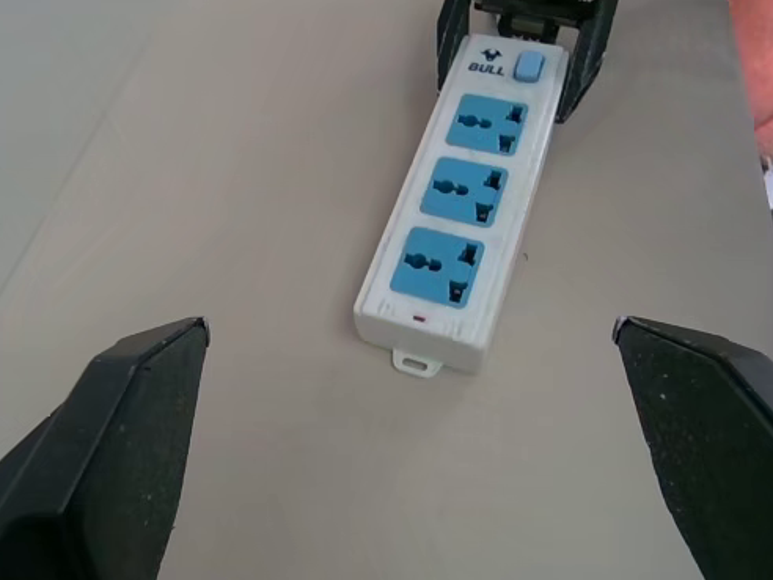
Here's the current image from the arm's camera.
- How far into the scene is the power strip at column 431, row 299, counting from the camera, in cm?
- Roughly 25.2cm
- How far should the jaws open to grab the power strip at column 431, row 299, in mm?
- Roughly 57mm
